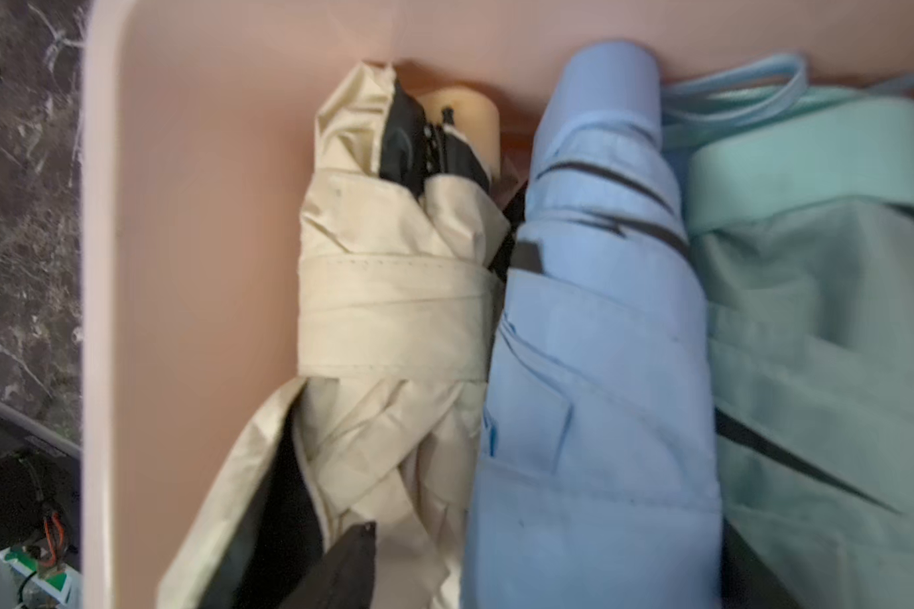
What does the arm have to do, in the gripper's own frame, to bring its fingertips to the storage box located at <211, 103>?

left by 8.7 cm; up by 7.8 cm; forward by 6.6 cm

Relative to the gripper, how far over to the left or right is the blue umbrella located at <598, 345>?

right by 1.1 cm

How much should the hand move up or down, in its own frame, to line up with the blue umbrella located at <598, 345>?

up by 4.2 cm

